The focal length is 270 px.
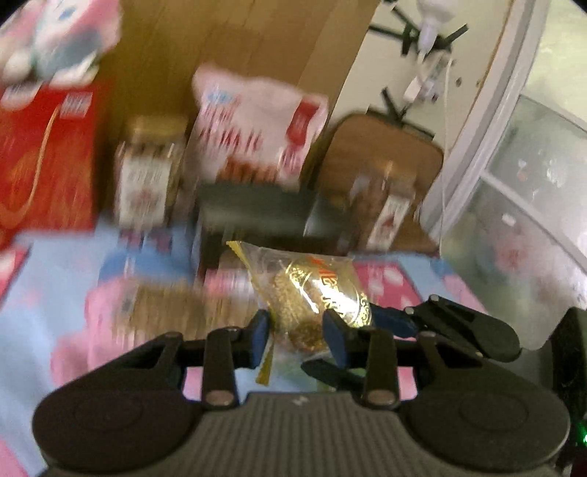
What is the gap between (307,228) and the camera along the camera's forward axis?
1.048 ft

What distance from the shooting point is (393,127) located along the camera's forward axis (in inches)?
20.19

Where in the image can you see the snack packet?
[312,294]

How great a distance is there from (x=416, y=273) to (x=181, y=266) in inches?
16.76

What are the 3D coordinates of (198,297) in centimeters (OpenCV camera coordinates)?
(-10.1, 4.5, 25.4)

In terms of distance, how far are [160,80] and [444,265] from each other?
0.69 m

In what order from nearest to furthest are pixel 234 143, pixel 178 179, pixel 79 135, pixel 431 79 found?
pixel 79 135 → pixel 178 179 → pixel 234 143 → pixel 431 79

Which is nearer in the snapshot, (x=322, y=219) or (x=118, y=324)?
(x=118, y=324)

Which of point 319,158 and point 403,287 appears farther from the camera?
point 319,158

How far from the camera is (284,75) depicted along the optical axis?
381 millimetres

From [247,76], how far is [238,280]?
31.4 cm

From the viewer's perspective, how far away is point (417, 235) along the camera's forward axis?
2.196 ft

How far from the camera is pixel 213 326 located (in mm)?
241

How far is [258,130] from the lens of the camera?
37.3cm

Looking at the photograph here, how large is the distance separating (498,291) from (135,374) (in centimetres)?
74.8

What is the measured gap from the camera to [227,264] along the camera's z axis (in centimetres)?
29.1

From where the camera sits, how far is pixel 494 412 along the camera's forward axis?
1.73 inches

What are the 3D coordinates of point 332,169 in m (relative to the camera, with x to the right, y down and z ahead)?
(0.064, -0.165, 0.529)

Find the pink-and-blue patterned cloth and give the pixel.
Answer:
[55,294]
